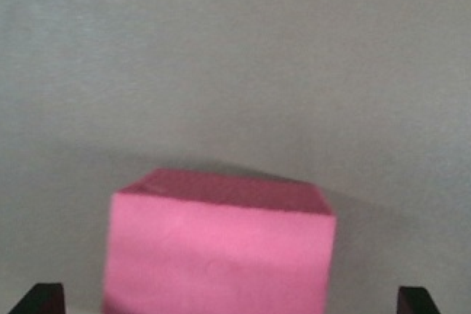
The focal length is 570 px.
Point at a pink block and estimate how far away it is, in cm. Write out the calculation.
Position in the image: (218, 274)
Endpoints: (105, 285), (323, 307)
Size in the image = √((323 - 105)² + (307 - 285)²) = 219 px
True size ≈ 5.9 cm
Distance = focal length · true size / size in the image = 570 · 5.9 / 219 = 15.4 cm
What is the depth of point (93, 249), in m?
0.21
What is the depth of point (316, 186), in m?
0.21
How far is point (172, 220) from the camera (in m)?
0.15
